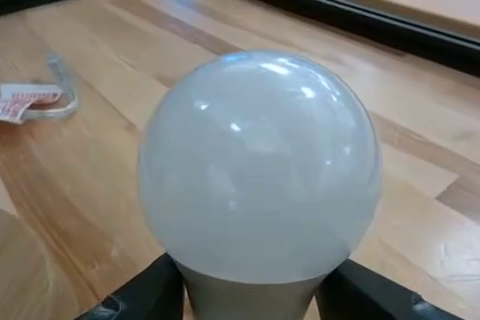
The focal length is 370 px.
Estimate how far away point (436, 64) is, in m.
0.316
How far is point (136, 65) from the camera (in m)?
0.340
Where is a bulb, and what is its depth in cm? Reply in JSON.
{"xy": [259, 152], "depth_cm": 6.7}
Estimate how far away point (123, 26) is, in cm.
41.2
